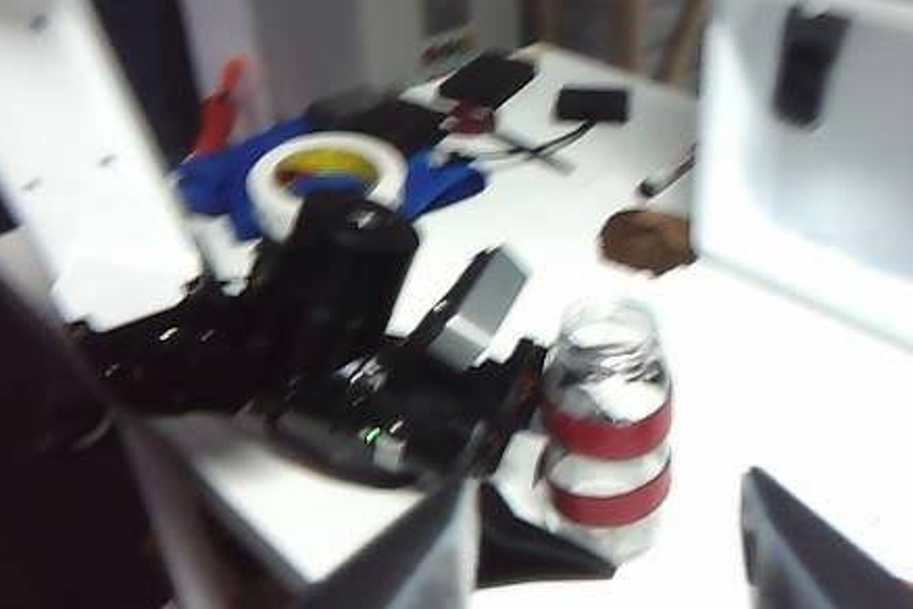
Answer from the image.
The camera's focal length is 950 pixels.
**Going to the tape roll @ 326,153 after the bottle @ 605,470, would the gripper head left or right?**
Left

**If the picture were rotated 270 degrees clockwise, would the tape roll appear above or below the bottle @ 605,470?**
Below

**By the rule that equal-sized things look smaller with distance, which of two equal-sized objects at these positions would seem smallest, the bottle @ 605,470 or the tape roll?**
The tape roll

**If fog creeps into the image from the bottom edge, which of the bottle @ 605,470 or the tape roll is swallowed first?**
The bottle

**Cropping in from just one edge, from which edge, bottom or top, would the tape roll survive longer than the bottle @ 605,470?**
Bottom

